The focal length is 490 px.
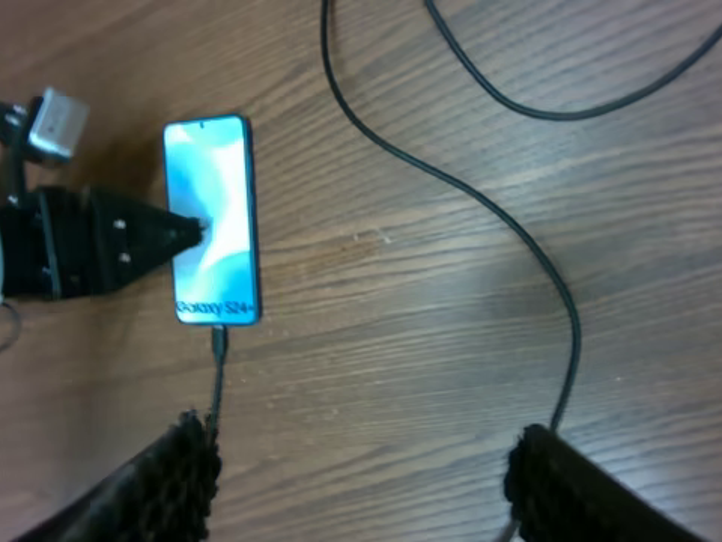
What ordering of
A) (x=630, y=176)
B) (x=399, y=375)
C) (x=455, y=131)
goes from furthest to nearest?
(x=399, y=375), (x=455, y=131), (x=630, y=176)

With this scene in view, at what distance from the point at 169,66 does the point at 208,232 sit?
0.136 m

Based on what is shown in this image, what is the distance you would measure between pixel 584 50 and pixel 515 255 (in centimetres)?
13.1

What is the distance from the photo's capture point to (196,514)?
0.267 ft

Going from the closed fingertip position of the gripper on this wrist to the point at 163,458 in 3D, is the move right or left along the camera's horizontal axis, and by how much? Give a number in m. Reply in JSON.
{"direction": "left", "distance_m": 0.032}

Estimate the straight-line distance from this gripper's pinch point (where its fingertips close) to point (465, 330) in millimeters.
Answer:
244

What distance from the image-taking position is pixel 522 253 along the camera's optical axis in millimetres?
313

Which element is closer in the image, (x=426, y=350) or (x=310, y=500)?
(x=426, y=350)

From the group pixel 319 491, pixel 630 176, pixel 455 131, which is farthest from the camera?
pixel 319 491

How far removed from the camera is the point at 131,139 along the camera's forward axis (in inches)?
15.89

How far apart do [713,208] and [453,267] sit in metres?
0.156

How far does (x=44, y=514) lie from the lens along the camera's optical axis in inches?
18.74

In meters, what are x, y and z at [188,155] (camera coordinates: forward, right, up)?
(0.377, -0.132, 0.088)

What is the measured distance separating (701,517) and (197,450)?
13.37 inches

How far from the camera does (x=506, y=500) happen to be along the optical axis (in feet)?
1.087

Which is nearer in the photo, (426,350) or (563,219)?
(563,219)

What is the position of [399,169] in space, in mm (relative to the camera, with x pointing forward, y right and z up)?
(334, 26, 70)

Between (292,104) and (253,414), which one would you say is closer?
(292,104)

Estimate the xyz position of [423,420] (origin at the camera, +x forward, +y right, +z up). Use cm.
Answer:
(34.4, 4.4, -10.6)

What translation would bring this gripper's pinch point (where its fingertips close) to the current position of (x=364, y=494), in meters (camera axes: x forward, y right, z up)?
(0.270, 0.001, -0.133)

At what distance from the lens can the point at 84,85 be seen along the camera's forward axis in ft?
1.361

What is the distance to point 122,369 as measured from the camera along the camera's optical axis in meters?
0.428

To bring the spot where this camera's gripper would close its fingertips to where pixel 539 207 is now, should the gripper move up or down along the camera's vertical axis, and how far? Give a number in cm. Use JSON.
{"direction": "up", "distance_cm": 7.5}

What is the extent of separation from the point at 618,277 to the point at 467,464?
161mm

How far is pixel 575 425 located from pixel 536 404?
0.089 ft

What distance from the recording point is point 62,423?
1.499 ft

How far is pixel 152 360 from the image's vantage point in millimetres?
417
